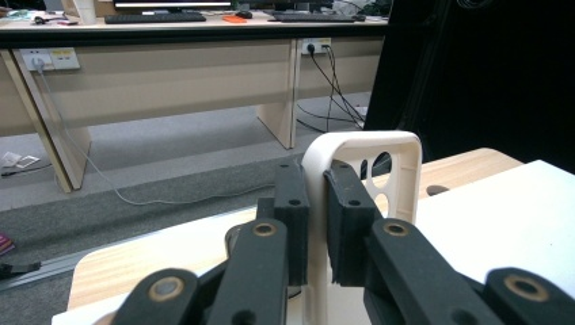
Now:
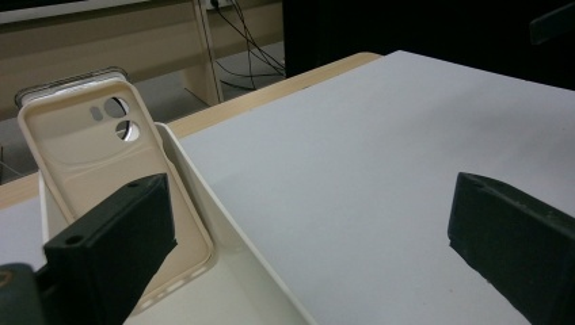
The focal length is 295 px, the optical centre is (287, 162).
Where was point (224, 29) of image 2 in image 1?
[312, 72]
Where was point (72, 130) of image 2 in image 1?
hidden
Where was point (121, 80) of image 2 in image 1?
hidden
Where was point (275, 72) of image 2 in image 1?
[350, 119]
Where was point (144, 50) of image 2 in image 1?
[235, 82]
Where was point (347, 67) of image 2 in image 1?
[475, 165]
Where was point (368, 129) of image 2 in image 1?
hidden
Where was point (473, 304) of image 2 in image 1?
out of view
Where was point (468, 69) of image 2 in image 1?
out of view
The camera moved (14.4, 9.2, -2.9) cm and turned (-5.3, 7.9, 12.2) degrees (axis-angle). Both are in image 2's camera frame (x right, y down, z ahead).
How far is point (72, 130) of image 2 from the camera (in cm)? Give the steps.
Same point in image 1: hidden, so can't triangulate
Depth by eye ≈ 22.4 cm
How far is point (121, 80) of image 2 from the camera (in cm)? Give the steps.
Same point in image 1: hidden, so can't triangulate
Depth by eye ≈ 23.5 cm
